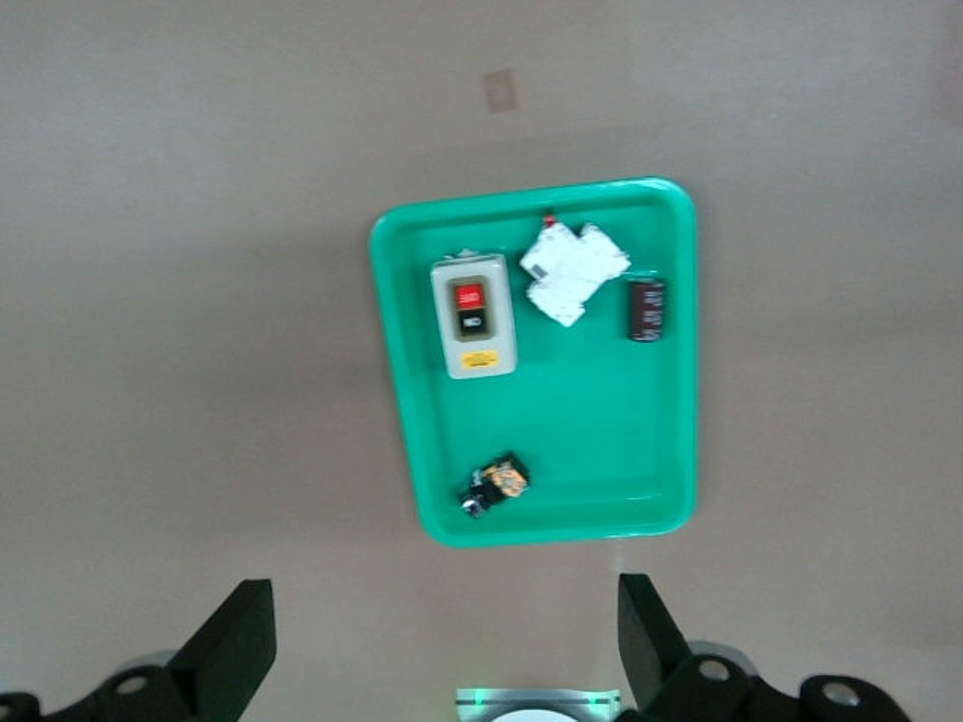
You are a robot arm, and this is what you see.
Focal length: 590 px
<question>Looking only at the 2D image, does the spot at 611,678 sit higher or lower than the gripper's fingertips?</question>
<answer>lower</answer>
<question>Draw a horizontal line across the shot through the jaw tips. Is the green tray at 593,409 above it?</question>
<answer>yes</answer>
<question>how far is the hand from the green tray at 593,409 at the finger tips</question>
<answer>roughly 40.1 centimetres</answer>
